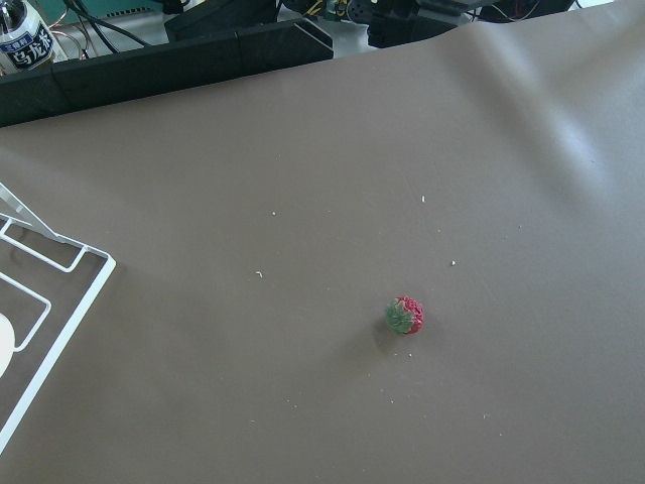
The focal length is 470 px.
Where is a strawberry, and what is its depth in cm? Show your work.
Pixel: (404, 313)
Edges: (404, 296), (404, 333)
Span in the image = 333 - 296 = 37 px
Actual span ≈ 2.9 cm
Distance = focal length × actual span / span in the image = 470 × 2.9 / 37 = 36.8 cm
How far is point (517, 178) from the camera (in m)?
0.47
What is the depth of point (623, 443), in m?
0.37
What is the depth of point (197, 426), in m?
0.36
